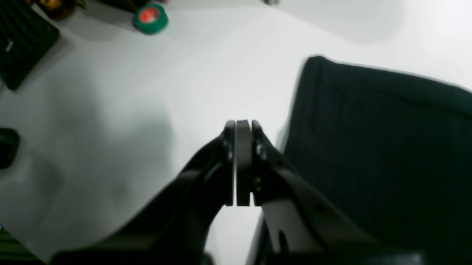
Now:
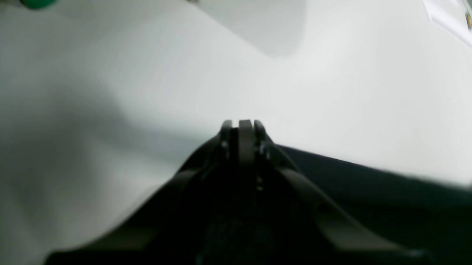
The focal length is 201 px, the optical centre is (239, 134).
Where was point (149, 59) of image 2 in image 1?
[240, 62]
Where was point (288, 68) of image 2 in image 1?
[390, 57]
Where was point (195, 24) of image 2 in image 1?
[282, 25]
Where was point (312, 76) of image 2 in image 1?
[425, 63]
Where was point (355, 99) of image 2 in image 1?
out of view
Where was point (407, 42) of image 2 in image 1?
out of view
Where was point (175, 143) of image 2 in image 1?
hidden
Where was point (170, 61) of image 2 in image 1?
[258, 62]
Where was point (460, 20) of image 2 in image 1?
out of view
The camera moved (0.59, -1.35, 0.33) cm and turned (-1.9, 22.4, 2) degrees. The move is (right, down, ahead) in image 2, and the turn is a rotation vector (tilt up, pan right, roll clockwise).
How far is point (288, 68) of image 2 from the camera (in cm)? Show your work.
In image 1: (390, 57)
Lens distortion: small
Corrected for the turn = (390, 57) rotated by (1.9, -22.4, -2) degrees = (290, 60)
Parallax in y = 60 - 68 = -8 px, too small to triangulate
Depth ≈ 29.5 cm
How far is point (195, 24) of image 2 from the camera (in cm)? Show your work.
In image 1: (282, 25)
Lens distortion: small
Corrected for the turn = (282, 25) rotated by (1.9, -22.4, -2) degrees = (198, 16)
Parallax in y = 16 - 24 = -8 px, too small to triangulate
Depth ≈ 30.2 cm
